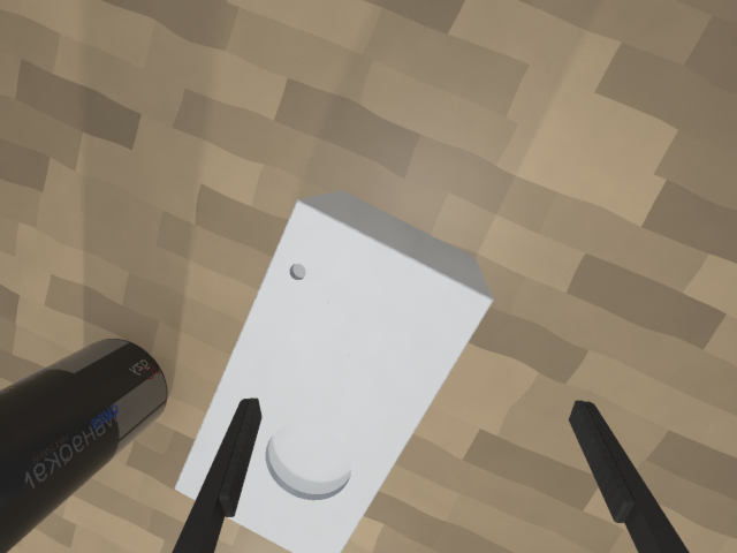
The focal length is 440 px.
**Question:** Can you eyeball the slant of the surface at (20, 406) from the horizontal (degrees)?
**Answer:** 90°.

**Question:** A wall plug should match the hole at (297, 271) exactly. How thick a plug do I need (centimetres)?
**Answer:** 0.5 cm.

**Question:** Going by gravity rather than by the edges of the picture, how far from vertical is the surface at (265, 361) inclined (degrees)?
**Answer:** 90°.

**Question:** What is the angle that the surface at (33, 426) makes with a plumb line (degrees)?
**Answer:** 0°.

